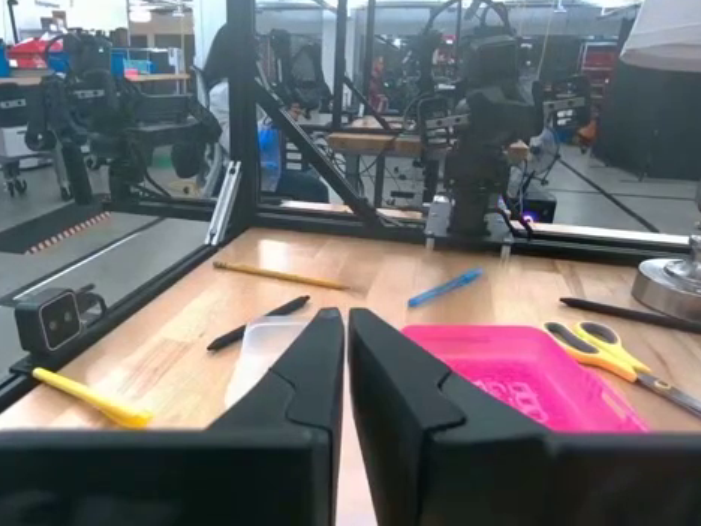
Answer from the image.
<question>If a vertical line swept across the image from right to left, which would it hit last: the scissors located at (590,340) or the black pen located at (297,303)?</question>
<answer>the black pen</answer>
<question>If the scissors located at (590,340) rolls and bumps the black pen located at (297,303), does the black pen located at (297,303) get pushed right or left as the camera sees it?</question>
<answer>left</answer>
